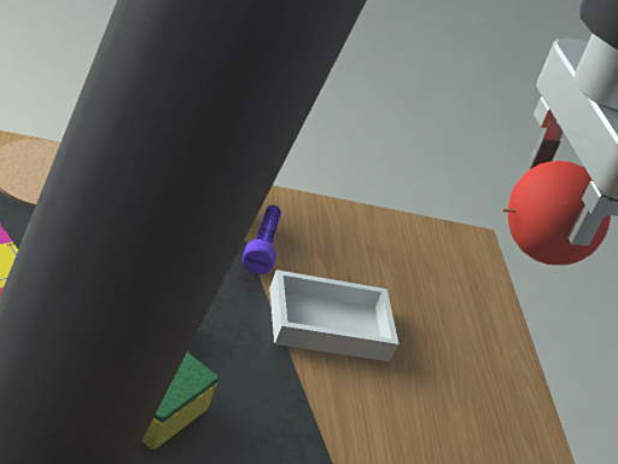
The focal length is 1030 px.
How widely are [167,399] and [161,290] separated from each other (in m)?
0.39

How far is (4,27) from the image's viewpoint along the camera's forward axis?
2.82 m

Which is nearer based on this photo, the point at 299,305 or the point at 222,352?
the point at 222,352

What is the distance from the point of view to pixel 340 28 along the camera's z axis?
1.194 feet

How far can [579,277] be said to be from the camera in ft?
8.93

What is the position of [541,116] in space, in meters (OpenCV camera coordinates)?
(0.172, -0.086, 0.760)

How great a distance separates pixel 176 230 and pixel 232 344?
516mm

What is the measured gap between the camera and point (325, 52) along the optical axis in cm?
36.6

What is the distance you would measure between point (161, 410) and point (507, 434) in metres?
0.32

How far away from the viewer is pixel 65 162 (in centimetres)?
39.2

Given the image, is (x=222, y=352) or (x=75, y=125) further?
(x=222, y=352)

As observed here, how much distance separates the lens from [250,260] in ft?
3.16

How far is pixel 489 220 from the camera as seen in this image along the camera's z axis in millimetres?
2806

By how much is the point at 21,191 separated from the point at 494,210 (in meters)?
2.05

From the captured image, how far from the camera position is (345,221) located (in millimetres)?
1084

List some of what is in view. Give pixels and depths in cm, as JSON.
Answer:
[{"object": "bolt", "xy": [262, 248], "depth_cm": 95.5}, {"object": "tray", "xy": [332, 317], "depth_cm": 95.2}]

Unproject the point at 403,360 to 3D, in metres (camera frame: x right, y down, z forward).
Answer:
(0.087, 0.118, 0.941)
